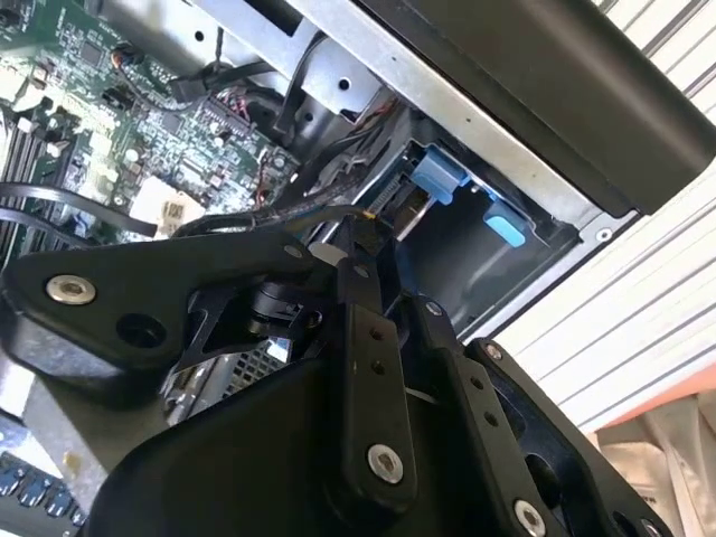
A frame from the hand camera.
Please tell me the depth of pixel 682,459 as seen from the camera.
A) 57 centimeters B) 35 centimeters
A)
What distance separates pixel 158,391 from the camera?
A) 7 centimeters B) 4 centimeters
A)
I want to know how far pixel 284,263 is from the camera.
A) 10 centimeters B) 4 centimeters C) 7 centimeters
A)
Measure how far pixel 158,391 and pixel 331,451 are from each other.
3 centimeters
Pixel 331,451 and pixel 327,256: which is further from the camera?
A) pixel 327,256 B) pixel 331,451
A)
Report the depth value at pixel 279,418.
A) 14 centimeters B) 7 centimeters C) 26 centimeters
B)
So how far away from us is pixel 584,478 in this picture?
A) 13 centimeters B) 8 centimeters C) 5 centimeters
B)
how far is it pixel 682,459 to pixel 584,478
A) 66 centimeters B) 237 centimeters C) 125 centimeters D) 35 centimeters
A)
